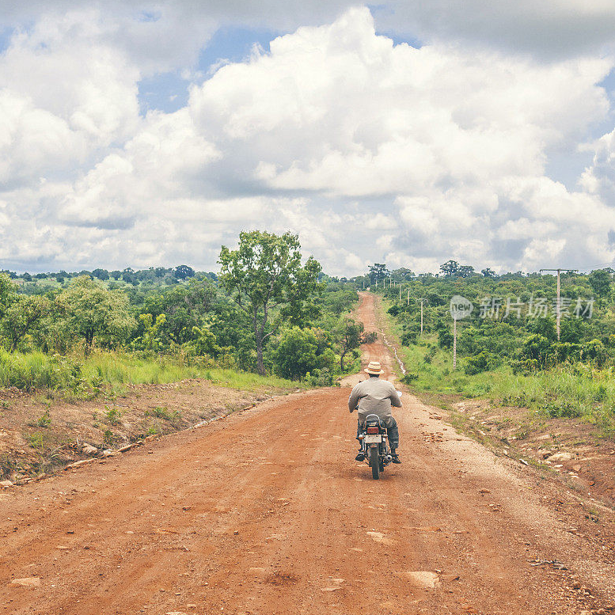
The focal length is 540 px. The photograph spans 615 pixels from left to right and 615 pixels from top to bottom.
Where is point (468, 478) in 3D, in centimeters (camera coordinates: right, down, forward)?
(272, 289, 919)

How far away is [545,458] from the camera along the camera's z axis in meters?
12.1

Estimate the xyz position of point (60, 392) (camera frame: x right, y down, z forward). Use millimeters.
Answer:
(-5792, 2009, 12764)

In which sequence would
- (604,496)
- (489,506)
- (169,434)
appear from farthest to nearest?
(169,434) > (604,496) > (489,506)

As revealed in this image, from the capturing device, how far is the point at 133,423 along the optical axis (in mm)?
13026

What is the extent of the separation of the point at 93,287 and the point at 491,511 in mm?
24817

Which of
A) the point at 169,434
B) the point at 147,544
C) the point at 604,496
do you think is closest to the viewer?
the point at 147,544

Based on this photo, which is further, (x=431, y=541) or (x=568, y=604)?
(x=431, y=541)

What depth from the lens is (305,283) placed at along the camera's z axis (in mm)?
39093

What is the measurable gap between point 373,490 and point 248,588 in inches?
153

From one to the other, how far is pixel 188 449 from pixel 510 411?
11.8m

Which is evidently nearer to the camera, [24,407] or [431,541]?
[431,541]

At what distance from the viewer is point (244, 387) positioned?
83.6 ft

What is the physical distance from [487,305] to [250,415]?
58.6 m

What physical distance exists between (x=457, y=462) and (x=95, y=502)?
670 centimetres

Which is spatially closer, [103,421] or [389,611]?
[389,611]

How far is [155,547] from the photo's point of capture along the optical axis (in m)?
5.50

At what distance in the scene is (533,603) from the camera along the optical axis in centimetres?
456

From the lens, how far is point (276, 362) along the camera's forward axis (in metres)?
41.0

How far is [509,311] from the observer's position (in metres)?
64.3

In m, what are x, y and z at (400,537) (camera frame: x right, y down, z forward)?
(1.03, 2.55, 6.02)

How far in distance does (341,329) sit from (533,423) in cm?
4507

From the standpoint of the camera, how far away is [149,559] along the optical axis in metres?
5.16
